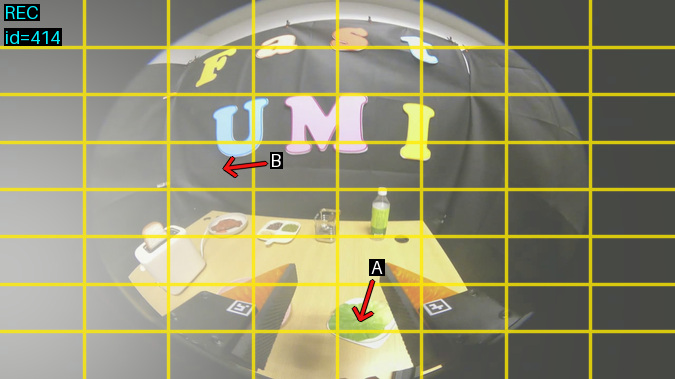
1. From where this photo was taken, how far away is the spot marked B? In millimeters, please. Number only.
746
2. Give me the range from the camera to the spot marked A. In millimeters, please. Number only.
273
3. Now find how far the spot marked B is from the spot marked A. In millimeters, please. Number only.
928
